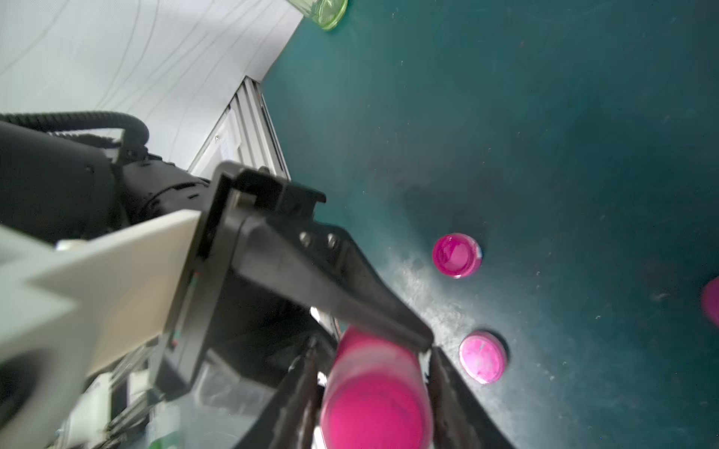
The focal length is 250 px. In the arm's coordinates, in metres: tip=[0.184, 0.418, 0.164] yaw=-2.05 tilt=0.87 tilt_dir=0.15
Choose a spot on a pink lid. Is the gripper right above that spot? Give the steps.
Pink lid: pixel (458, 251)
Going straight down, the gripper lands at: (367, 363)
Gap right in the picture: about 0.000 m
Gap up in the picture: about 0.050 m
Picture right, in the arm's axes = (cos(yaw), sin(yaw)) = (cos(-2.05), sin(-2.05)) = (-0.461, -0.887)
Picture up, in the arm's axes = (-sin(yaw), cos(yaw)) = (0.887, -0.461)
Move = gap right * picture right + gap up * picture up = 0.000 * (-0.461, -0.887) + 0.050 * (0.887, -0.461) = (0.044, -0.023) m
New position = tip + move = (0.184, 0.418) + (0.044, -0.023) = (0.228, 0.395) m
Distance to move = sqrt(0.044^2 + (-0.023)^2) = 0.050 m
Lined up (within 0.02 m)? 0.050 >= 0.02, so no
